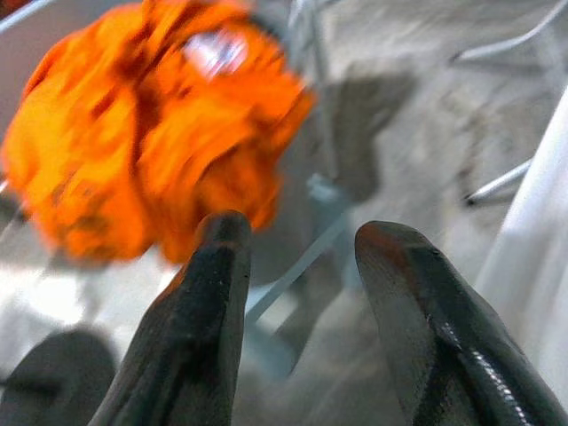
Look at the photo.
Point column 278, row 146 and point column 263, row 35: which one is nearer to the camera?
point column 278, row 146
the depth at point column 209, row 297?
approx. 6.1 cm
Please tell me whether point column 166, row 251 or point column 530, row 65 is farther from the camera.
point column 530, row 65
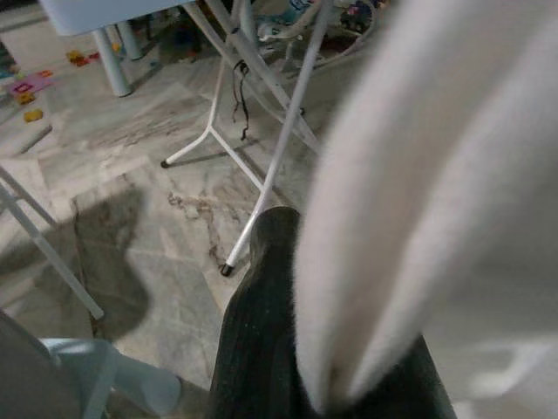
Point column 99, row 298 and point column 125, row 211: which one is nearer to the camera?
point column 99, row 298
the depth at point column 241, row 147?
approx. 128.9 cm
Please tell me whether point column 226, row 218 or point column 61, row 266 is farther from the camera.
point column 226, row 218
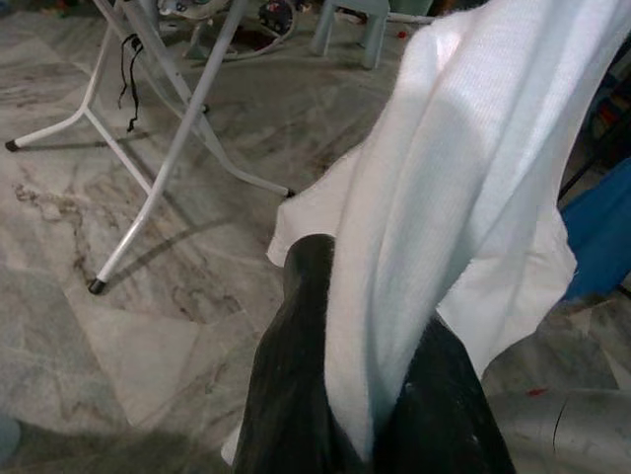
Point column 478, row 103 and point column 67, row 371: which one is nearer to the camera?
point column 478, row 103
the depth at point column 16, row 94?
approx. 120.9 cm
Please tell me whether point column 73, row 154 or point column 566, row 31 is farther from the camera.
point column 73, row 154
